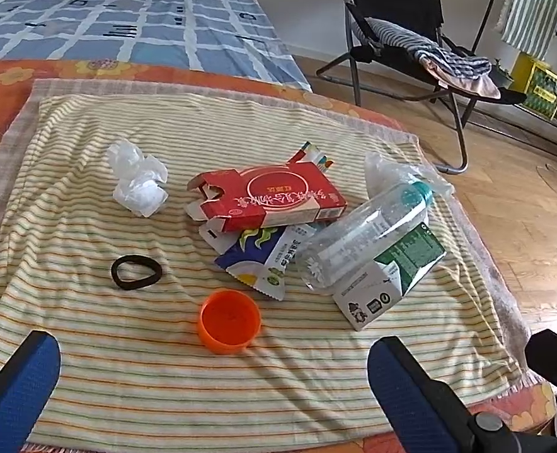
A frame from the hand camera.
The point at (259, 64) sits 832 mm from the camera.
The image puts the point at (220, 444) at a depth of 237 mm.
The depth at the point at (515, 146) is 2015 mm.
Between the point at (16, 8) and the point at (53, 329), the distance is 1228 mm.
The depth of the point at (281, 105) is 611 mm.
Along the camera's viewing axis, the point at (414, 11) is 1525 mm out.
